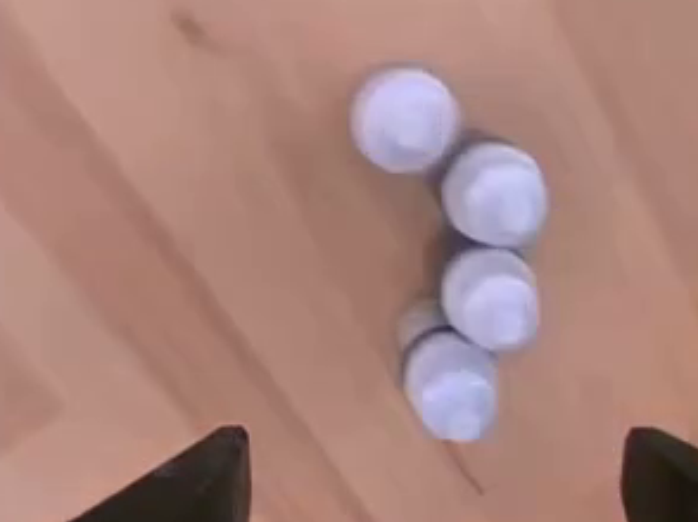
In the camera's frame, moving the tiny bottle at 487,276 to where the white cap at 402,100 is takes 2 cm to the left, 3 cm up and 1 cm back.
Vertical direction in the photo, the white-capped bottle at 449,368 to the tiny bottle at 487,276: up.
